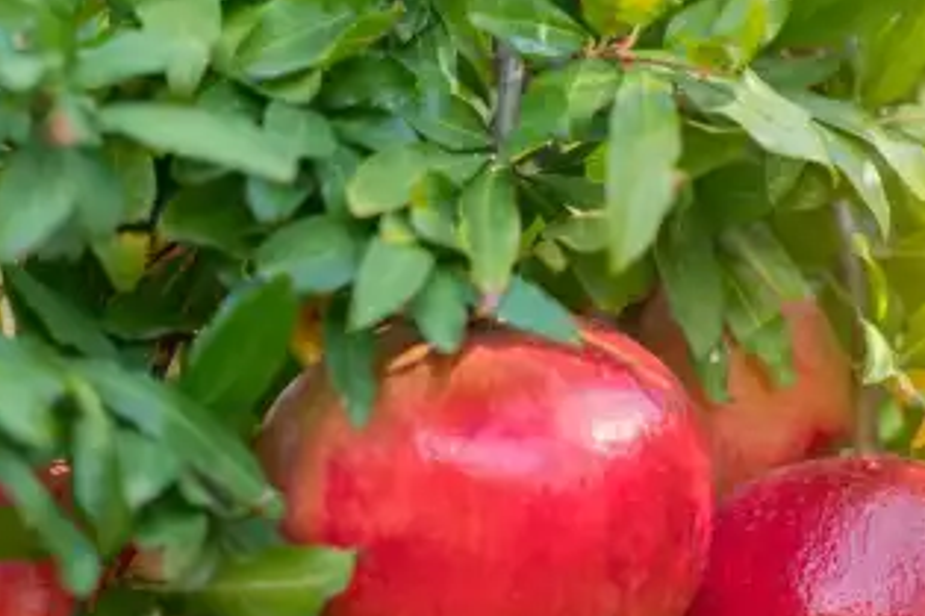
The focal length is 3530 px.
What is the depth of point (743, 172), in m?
0.76
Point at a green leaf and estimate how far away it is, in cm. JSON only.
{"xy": [640, 166], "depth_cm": 69.2}
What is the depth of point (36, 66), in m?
0.67
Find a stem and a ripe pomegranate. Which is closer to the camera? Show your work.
Stem: pixel (861, 319), depth ≈ 78.7 cm
Ripe pomegranate: pixel (502, 520), depth ≈ 70.3 cm
Comparison: 70.3 < 78.7
Answer: ripe pomegranate
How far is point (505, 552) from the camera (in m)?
0.70
